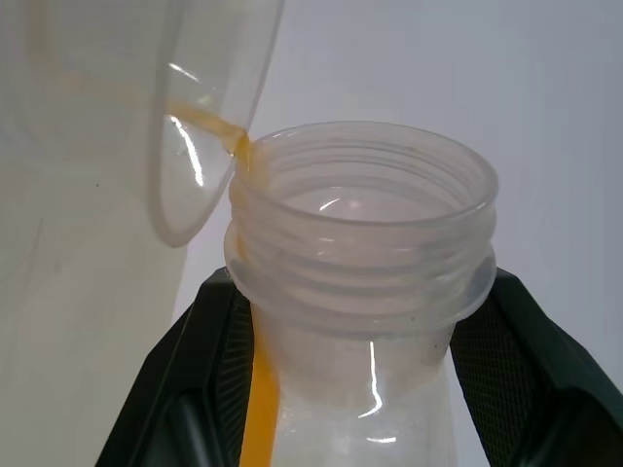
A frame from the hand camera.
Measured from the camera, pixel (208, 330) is 66 millimetres away.
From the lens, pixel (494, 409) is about 71 millimetres away.
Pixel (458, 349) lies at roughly 83 millimetres from the camera.
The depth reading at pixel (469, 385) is 79 millimetres.
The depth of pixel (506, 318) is 69 millimetres.
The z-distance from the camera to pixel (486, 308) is 74 millimetres.
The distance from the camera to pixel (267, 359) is 85 millimetres.
